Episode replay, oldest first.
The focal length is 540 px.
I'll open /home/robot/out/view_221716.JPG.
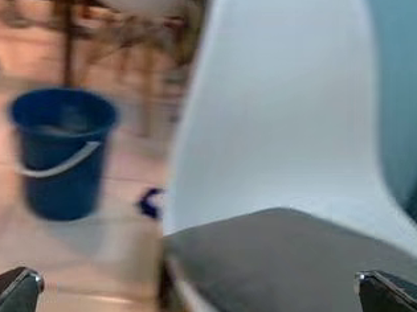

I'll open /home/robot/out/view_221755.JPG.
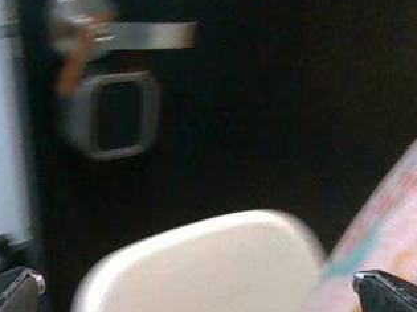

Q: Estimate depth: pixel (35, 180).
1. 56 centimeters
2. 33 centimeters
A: 1
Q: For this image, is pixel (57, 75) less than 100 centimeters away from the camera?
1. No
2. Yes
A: 2
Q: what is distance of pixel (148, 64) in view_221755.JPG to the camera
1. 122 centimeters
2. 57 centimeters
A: 2
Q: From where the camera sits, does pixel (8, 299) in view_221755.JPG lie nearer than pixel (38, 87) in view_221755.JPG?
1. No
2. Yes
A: 2
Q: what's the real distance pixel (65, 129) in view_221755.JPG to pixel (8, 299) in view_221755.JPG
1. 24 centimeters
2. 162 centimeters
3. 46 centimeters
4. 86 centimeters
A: 3
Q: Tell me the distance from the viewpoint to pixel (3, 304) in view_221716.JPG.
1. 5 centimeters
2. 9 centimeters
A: 2
